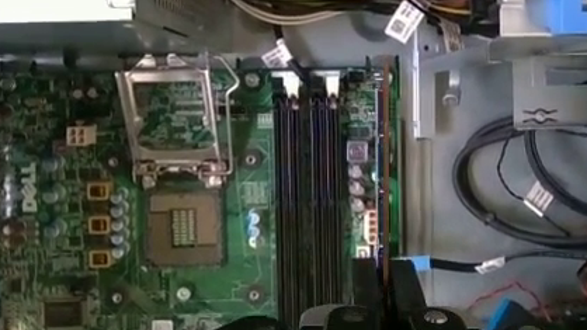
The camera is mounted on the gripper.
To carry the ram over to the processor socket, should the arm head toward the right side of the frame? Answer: no
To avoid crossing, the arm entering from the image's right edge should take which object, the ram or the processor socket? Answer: the ram
